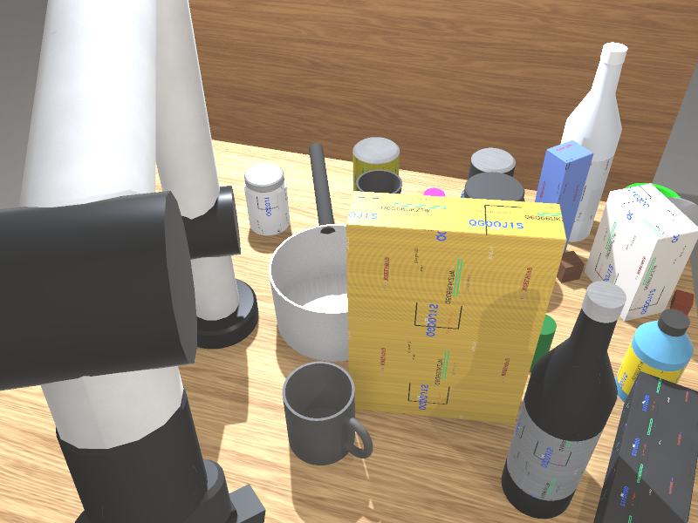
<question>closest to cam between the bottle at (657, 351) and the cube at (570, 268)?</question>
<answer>the bottle</answer>
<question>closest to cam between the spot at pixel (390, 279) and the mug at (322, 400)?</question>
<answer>the spot at pixel (390, 279)</answer>
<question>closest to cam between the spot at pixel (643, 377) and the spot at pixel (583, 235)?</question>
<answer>the spot at pixel (643, 377)</answer>
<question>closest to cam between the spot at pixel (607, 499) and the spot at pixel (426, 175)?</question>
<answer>the spot at pixel (607, 499)</answer>
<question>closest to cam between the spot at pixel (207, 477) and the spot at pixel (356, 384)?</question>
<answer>the spot at pixel (207, 477)</answer>
